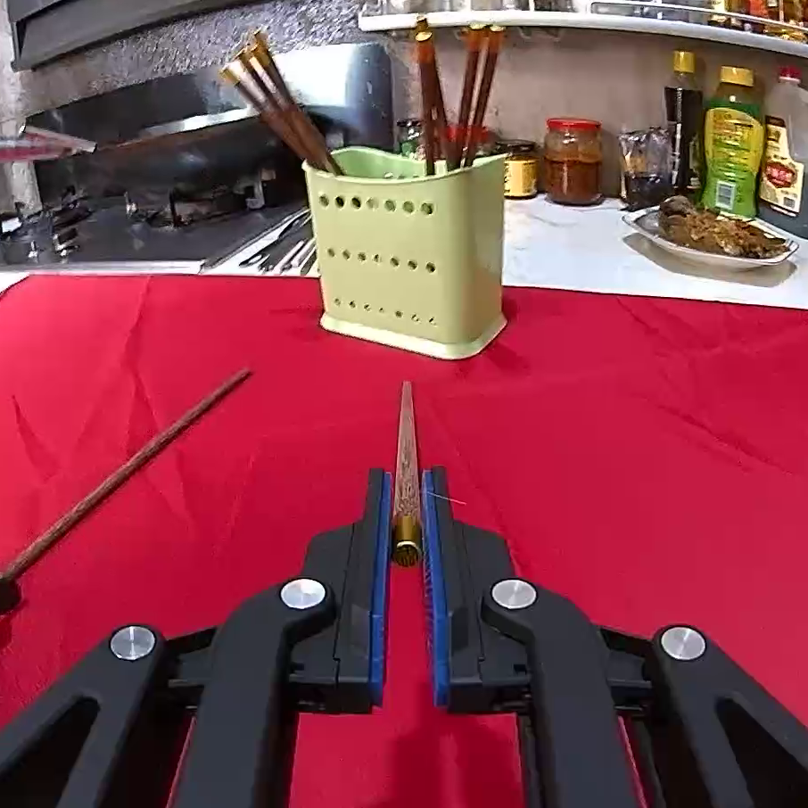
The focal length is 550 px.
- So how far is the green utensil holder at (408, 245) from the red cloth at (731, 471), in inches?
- approximately 10.0 in
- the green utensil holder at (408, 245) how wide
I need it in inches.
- approximately 5.5 in
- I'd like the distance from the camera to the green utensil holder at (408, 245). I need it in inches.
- approximately 14.7 in
